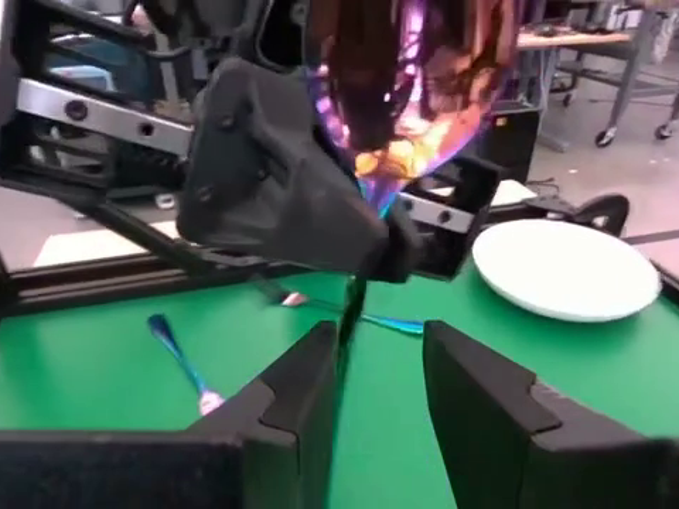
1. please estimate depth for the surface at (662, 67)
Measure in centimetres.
Around 372.7 cm.
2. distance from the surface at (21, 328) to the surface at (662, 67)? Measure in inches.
Around 184.9 in.
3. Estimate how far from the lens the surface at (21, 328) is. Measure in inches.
Around 18.6 in.
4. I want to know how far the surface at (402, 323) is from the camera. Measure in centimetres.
Around 47.3 cm.
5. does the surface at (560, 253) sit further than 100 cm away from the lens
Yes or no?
No.
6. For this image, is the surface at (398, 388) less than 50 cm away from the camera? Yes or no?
Yes.
